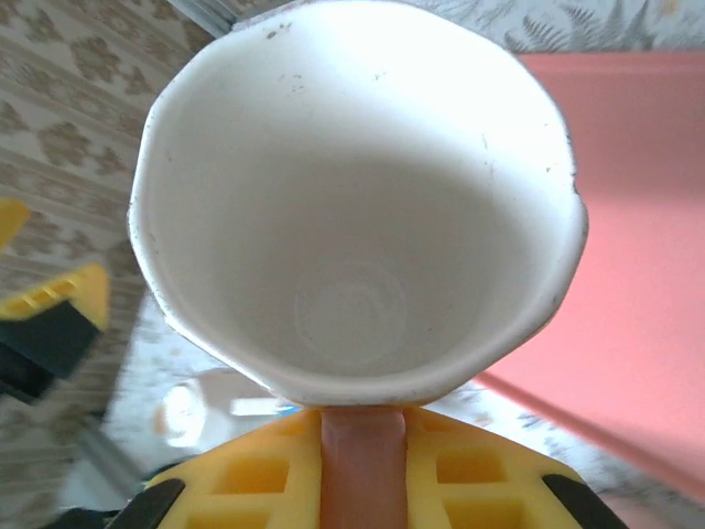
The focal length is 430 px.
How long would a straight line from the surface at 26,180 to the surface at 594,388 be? The surface at 26,180 and the surface at 594,388 sit about 0.738m from each other.
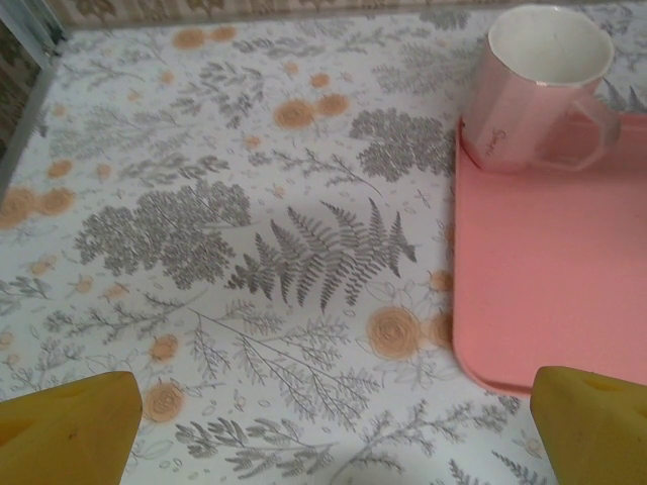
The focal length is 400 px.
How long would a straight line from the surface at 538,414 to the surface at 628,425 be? The surface at 538,414 and the surface at 628,425 sit about 0.028m from each other.
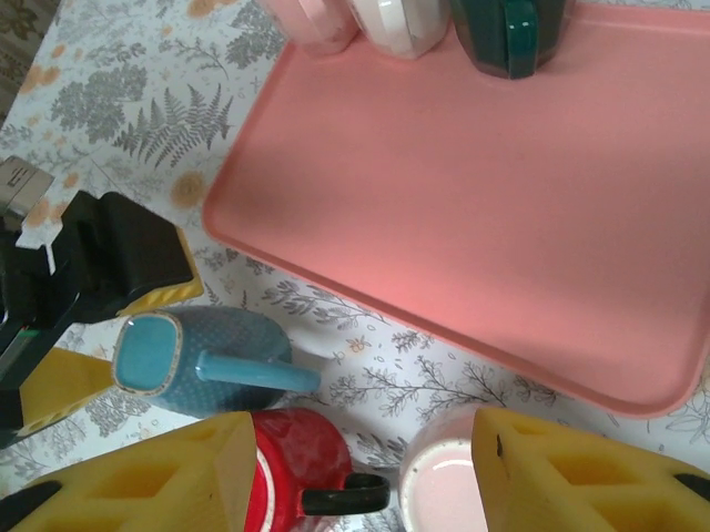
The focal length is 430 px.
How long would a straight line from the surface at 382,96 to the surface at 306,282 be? The surface at 382,96 and the surface at 306,282 sit about 0.169m from each other.
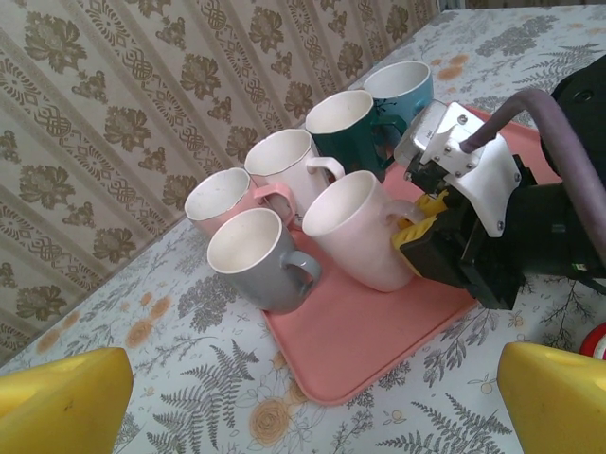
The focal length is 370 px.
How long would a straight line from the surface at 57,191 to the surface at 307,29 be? The surface at 57,191 and the surface at 307,29 sit about 0.493m from each other.
